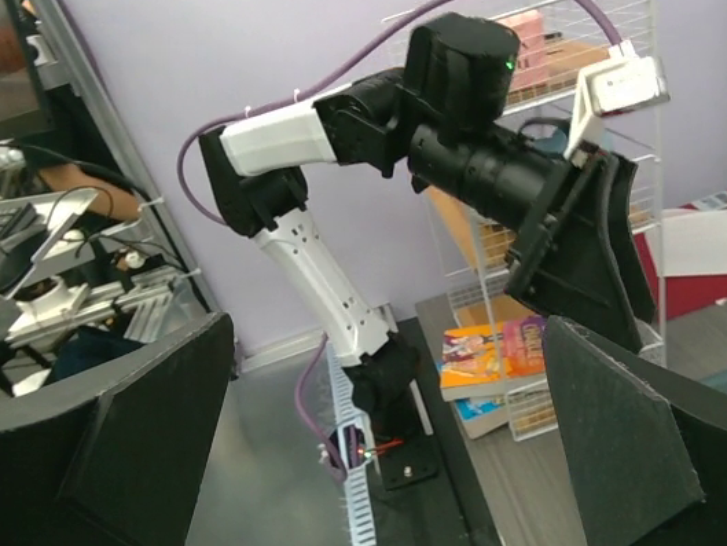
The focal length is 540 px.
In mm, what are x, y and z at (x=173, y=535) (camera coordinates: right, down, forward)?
(-40, 55, 116)

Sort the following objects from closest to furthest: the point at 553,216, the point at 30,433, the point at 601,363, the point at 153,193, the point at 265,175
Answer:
the point at 30,433 → the point at 601,363 → the point at 553,216 → the point at 265,175 → the point at 153,193

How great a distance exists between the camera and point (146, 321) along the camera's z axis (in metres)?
1.25

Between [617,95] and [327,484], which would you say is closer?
[617,95]

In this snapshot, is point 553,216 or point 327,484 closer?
point 553,216

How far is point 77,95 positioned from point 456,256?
0.63m

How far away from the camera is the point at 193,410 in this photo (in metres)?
0.12

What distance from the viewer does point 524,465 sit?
0.62m

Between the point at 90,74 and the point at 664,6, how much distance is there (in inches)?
33.89

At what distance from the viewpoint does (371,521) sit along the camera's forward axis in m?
0.62

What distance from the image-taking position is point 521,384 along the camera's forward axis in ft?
2.11

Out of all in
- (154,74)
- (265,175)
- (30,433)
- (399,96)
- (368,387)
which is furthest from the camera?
(154,74)

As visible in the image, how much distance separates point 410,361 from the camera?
2.174ft

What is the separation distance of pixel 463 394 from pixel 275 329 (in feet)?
1.38

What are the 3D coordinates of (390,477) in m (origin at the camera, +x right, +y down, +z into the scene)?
(0.034, 0.251, 0.661)

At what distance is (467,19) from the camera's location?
344mm

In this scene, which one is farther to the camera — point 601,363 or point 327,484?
point 327,484

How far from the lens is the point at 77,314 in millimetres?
1340

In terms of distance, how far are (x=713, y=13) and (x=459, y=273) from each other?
0.59 metres

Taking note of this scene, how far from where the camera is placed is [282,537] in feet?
2.12

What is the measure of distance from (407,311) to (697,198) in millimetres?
583

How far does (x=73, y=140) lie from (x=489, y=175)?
682mm

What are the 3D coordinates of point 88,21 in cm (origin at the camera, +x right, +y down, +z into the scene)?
(-36.8, -33.8, 73.3)
